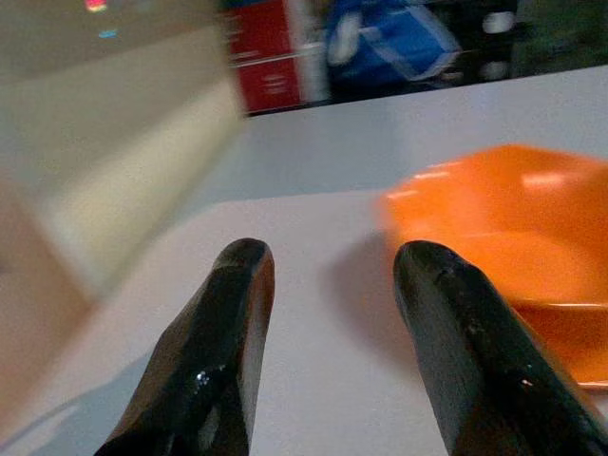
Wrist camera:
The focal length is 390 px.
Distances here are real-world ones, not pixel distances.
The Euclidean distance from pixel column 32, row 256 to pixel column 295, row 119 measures 51.8 centimeters.
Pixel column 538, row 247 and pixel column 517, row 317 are 25.1 centimeters apart.
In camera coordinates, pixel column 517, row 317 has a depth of 6.6 centimeters.
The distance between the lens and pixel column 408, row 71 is 81.6 centimeters.
